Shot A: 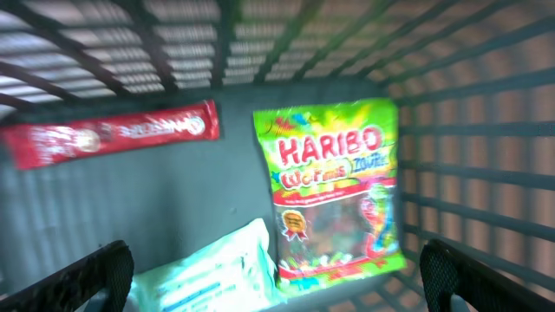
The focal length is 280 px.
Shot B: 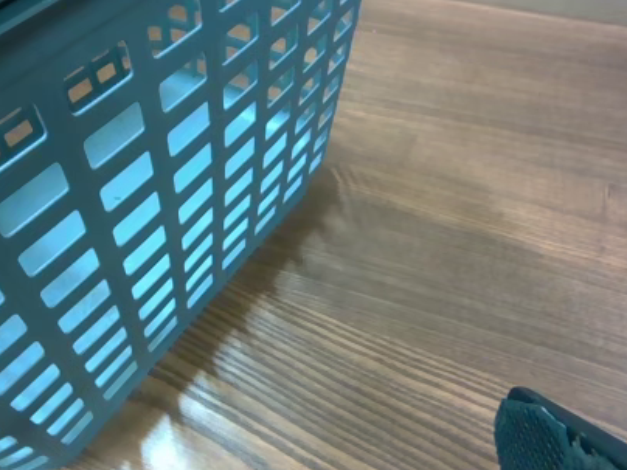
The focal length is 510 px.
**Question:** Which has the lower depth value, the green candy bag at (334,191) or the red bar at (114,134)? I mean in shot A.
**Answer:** red bar

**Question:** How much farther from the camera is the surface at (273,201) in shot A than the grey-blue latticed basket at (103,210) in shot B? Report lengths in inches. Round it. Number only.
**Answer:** 4

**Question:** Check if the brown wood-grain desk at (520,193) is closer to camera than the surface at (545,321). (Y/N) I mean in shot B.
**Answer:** N.

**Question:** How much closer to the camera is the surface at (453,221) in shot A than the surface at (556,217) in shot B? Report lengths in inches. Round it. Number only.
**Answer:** 8

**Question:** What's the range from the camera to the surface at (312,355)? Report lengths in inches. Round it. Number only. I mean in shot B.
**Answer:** 14

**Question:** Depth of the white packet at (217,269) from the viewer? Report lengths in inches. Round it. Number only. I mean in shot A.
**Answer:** 10

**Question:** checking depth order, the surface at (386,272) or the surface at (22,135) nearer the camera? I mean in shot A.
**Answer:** surface at (22,135)

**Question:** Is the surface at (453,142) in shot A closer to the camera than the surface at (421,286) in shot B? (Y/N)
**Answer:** Y.

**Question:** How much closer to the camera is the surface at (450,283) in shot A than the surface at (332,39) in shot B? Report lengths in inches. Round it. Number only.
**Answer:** 9

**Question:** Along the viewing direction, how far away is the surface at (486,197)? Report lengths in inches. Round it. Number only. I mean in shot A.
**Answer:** 9

